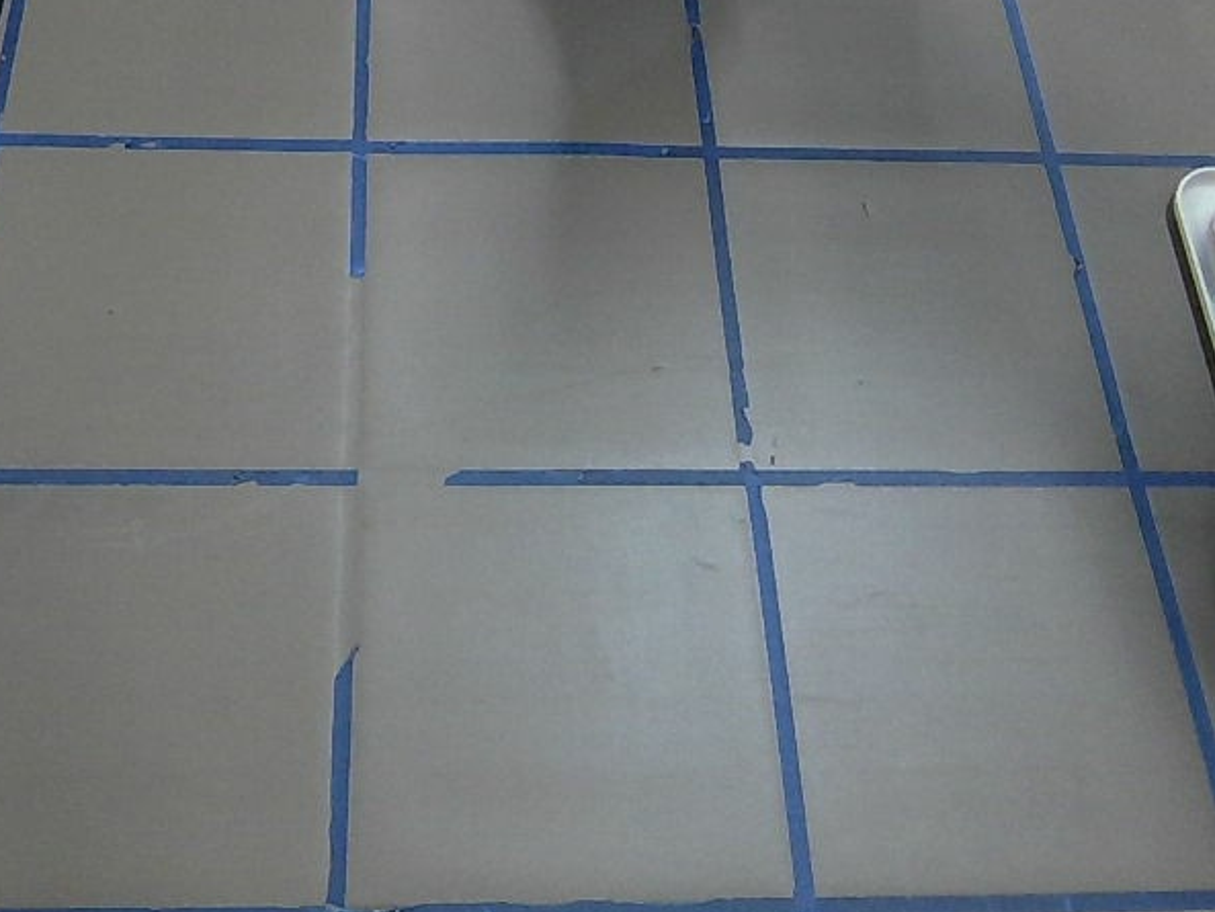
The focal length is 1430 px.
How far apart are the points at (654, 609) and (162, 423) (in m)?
0.313
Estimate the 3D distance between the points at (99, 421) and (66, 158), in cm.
19.5
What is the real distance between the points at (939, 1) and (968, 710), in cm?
51.9
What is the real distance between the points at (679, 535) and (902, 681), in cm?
14.7
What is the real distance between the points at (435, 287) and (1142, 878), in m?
0.517
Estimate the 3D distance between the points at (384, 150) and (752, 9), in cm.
29.5
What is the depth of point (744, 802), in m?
0.770
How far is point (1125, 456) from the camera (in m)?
0.878
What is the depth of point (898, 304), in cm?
93.2
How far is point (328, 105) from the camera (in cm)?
99.0
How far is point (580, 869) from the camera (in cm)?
74.9
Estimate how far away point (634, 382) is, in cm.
89.1
